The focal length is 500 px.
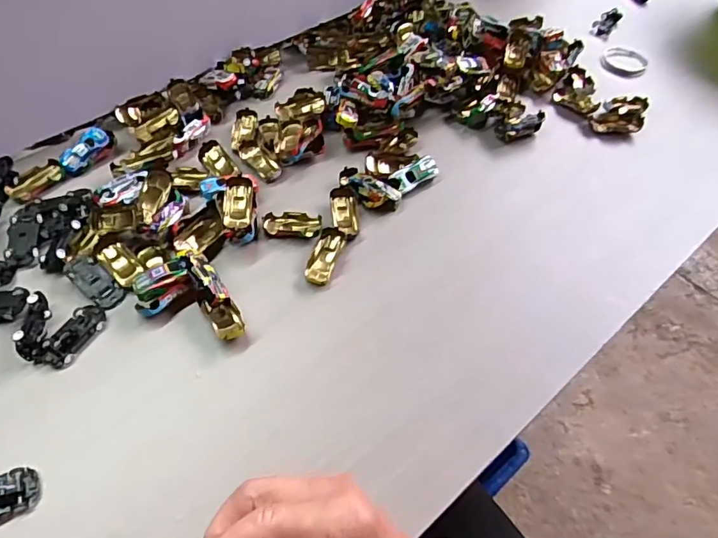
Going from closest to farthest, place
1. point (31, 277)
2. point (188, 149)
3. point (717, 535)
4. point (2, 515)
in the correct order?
1. point (2, 515)
2. point (31, 277)
3. point (188, 149)
4. point (717, 535)

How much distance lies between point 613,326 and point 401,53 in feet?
1.399

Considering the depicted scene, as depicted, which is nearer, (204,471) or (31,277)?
(204,471)

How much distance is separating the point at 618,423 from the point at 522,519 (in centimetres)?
32.7

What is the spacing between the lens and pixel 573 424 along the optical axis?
1192 mm

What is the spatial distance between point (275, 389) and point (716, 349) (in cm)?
136.5

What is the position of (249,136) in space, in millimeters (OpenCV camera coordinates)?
(-136, -164, 614)

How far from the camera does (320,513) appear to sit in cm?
22.7

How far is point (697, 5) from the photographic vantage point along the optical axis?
849 mm

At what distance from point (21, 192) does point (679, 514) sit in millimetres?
1358

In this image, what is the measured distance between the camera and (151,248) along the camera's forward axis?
51.1cm

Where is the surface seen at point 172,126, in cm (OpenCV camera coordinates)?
(-23.0, -17.6, 60.6)

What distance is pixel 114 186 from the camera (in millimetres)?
532

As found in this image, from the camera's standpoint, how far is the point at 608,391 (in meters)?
1.240

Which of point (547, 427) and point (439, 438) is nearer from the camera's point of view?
point (439, 438)

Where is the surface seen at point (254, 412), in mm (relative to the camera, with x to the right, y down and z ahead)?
(-88, 120, 418)

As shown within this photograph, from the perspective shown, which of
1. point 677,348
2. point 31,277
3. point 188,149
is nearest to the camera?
point 31,277

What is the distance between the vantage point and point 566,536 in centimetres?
105.8

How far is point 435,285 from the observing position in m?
0.544

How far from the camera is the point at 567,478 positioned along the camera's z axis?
3.700 feet

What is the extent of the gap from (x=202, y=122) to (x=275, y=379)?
0.343 meters

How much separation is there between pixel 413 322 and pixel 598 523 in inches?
34.35

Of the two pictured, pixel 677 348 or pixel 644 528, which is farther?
pixel 677 348
